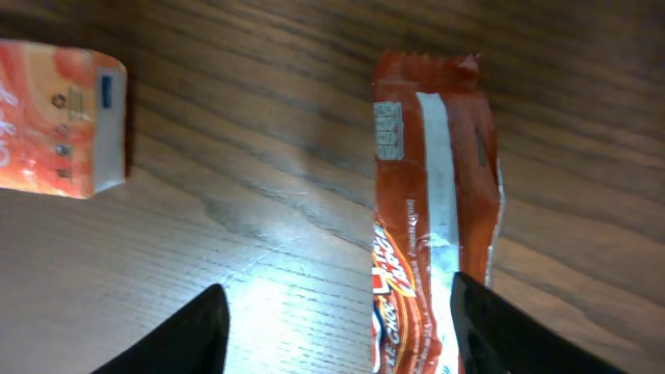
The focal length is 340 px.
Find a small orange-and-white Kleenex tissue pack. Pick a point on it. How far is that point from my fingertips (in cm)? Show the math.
Where the fingertips would meet: pixel (328, 309), depth ≈ 9.5 cm
Small orange-and-white Kleenex tissue pack: pixel (63, 83), depth ≈ 11.7 cm
Ahead = object depth − fingertip depth = 11.7 − 9.5 = 2.2 cm
Right of the fingertips ≈ -9.3 cm
Down from the fingertips ≈ -7.0 cm
Total distance = √(ahead² + right² + down²) = √(2.2² + (-9.3)² + (-7.0)²) = 11.8 cm
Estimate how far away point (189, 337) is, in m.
0.07
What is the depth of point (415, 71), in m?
0.11
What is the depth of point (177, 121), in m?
0.14
